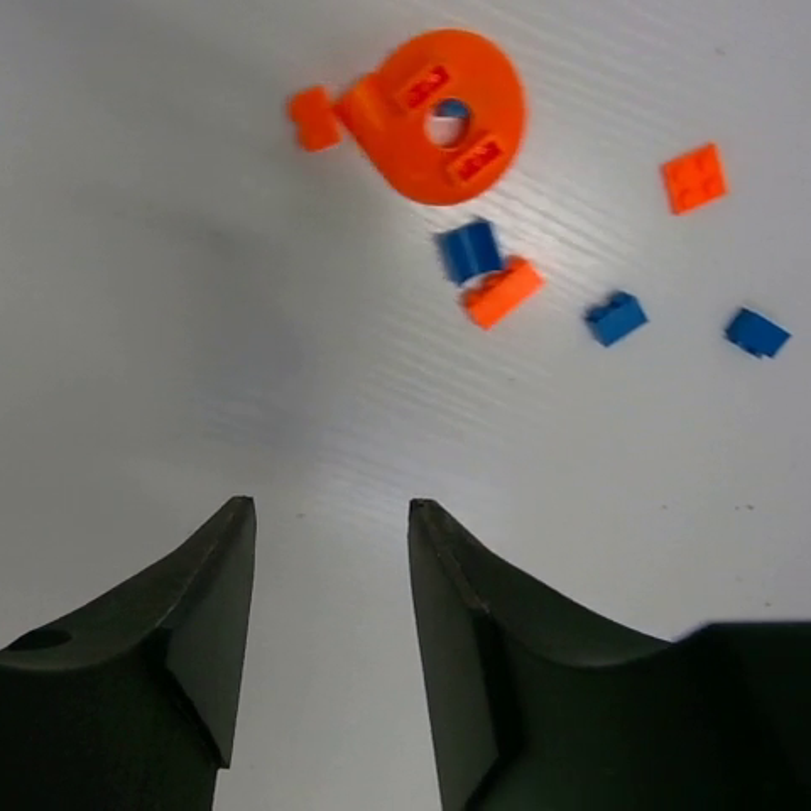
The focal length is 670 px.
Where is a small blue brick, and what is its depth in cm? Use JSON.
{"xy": [752, 330], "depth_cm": 21.6}
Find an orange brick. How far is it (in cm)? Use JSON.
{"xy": [695, 181], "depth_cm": 20.0}
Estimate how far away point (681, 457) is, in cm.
23.8
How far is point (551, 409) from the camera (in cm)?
23.0
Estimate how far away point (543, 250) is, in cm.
20.9
